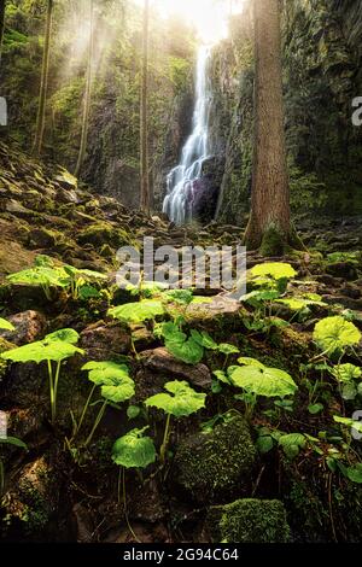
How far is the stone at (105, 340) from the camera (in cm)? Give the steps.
Opposite edges: (80, 340), (130, 340)
Actual size ≈ 33.3 cm
Apparent size = 130 - 80 = 50 px
Focal length ≈ 390 px
Distance = focal length · actual size / apparent size = 390 · 33.3 / 50 = 259.7 cm
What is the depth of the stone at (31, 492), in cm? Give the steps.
Opposite edges: (29, 463), (29, 536)
Actual size ≈ 32.6 cm
Apparent size = 536 - 463 = 73 px
Distance = focal length · actual size / apparent size = 390 · 32.6 / 73 = 174.2 cm
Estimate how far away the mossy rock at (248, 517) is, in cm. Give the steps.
Opposite edges: (205, 520), (288, 520)
Actual size ≈ 35.9 cm
Apparent size = 288 - 205 = 83 px
Distance = focal length · actual size / apparent size = 390 · 35.9 / 83 = 168.7 cm
